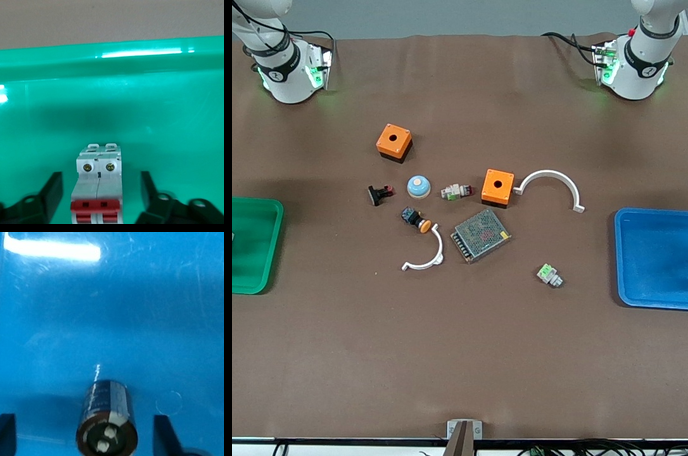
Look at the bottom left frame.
- I want to know how far the surface at (8,330) is from the camera.
- Its depth is about 17.5 centimeters.
- What distance separates the capacitor @ (107,424) from the camera?
- Somewhere near 14.5 centimeters.
- What's the straight distance from the surface at (153,260) over to the capacitor @ (107,424)?
- That's roughly 9.1 centimeters.
- The surface at (153,260) is it farther from camera than the surface at (162,430)? True or false?
- true
- Checking: how far is the surface at (37,374) from my camera right now?
- Somewhere near 18.2 centimeters.
- In this picture, how far from the camera is the surface at (222,451)?
- That's 19.4 centimeters.
- How far does the camera sit from the surface at (186,292)?
- Maybe 17.1 centimeters.
- I'd like the distance from the camera to the surface at (192,240).
- Roughly 16.4 centimeters from the viewpoint.
